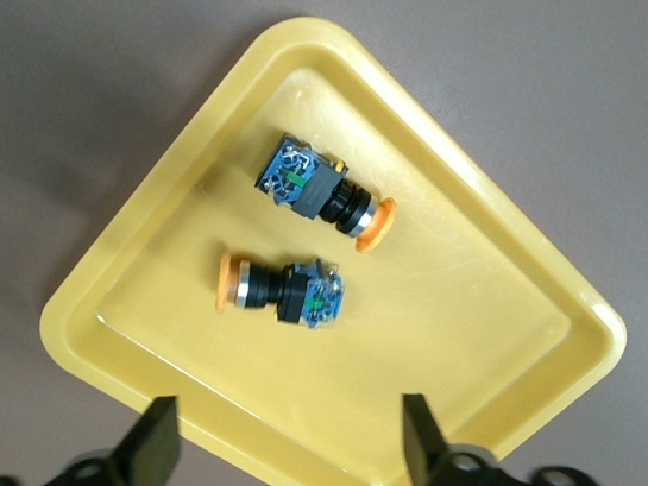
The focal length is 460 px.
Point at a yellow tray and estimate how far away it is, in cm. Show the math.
Pixel: (466, 311)
Edge pixels: (195, 442), (473, 164)
Size in the image = sqrt((473 - 195)**2 + (442 - 164)**2) = 393 px
Real size ~ 25.9 cm
Depth = focal length * real size / size in the image = 460 * 25.9 / 393 = 30.3 cm
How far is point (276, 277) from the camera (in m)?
0.291
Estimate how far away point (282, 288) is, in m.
0.289
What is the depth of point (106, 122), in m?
0.261
